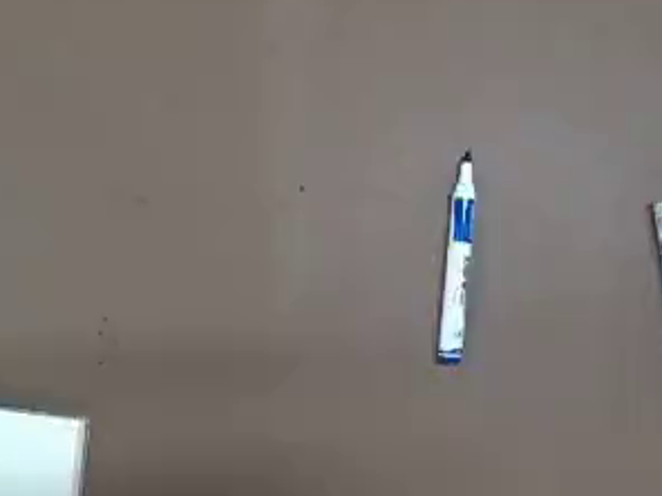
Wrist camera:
range the spot at pixel (432, 409) to the spot at pixel (580, 144) (centimetres): 20
the spot at pixel (325, 296) camera distance (centimetres): 57
range the spot at pixel (325, 296) to the spot at pixel (153, 27) (centimetres): 20
the spot at pixel (307, 494) depth from viewpoint (centimetres): 57
